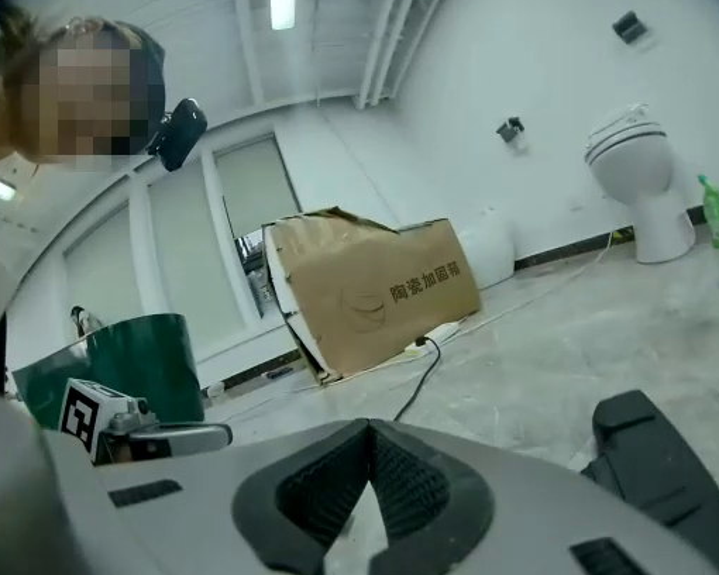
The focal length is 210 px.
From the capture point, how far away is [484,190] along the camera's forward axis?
1733 millimetres

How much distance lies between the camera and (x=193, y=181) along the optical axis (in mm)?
2030

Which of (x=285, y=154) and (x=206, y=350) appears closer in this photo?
(x=206, y=350)

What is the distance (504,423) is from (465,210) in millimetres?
2263

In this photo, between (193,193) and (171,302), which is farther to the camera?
(193,193)

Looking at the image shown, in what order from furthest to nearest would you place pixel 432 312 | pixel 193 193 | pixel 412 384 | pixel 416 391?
pixel 193 193
pixel 432 312
pixel 412 384
pixel 416 391

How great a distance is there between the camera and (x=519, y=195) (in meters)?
1.419

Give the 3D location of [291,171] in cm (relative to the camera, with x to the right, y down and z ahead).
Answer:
(-70.5, -121.0, 205.6)

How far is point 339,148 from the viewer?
2.181 m

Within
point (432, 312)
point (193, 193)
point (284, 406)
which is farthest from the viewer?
point (193, 193)

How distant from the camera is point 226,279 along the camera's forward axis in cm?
191.8

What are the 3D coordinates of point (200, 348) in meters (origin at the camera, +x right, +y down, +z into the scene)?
(-1.550, 0.559, 1.758)

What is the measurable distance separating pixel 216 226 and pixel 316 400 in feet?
6.715

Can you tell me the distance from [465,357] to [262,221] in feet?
7.478

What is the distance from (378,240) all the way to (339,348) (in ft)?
1.458

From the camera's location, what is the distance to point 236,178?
2168 mm

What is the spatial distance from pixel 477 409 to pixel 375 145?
2.687 metres

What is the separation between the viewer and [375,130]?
7.536ft

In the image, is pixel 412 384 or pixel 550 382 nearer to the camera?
pixel 550 382

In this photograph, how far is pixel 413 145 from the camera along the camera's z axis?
7.621ft

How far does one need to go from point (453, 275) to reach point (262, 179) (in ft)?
7.602

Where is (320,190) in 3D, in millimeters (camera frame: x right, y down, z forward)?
(-388, -969, 2058)

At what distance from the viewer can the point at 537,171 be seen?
1.192 metres
